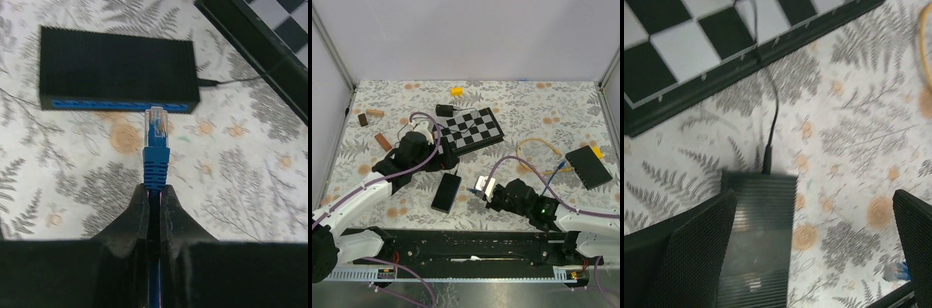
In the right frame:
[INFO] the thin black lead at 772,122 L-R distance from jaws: left 4.5 centimetres
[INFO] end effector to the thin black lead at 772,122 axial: 12.3 centimetres
